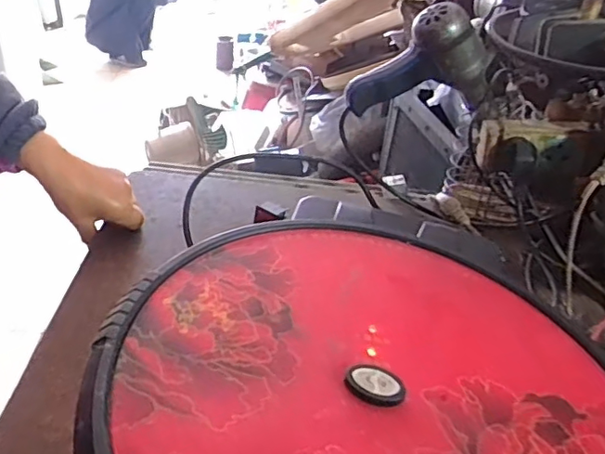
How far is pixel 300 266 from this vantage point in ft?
1.427

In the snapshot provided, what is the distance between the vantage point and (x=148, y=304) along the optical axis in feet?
1.249

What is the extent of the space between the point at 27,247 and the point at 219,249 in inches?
60.73

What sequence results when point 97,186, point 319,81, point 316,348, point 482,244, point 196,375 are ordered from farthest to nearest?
point 319,81
point 97,186
point 482,244
point 316,348
point 196,375

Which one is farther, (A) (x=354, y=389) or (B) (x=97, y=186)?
(B) (x=97, y=186)

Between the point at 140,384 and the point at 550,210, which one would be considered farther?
the point at 550,210

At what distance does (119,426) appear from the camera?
309mm

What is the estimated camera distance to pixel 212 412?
327mm

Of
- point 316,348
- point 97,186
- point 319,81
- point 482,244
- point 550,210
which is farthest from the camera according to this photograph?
point 319,81

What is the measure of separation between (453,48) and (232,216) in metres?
0.317

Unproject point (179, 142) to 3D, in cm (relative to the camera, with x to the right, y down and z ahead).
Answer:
(-38.5, -26.4, 167.8)

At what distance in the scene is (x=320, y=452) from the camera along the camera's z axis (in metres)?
0.321

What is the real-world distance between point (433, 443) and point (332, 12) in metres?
1.661

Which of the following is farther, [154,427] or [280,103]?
[280,103]

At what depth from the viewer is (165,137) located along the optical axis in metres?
1.655

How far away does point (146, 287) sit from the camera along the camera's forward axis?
15.21 inches

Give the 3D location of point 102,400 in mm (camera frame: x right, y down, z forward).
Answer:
(-113, 97, 314)

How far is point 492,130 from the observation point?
0.657 meters

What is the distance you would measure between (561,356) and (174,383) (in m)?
0.253

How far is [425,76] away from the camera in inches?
25.16

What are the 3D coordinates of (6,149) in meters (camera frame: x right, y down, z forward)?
(-0.303, -0.078, 0.523)

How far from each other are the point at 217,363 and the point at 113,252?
0.941 feet

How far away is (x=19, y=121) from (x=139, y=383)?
0.342m
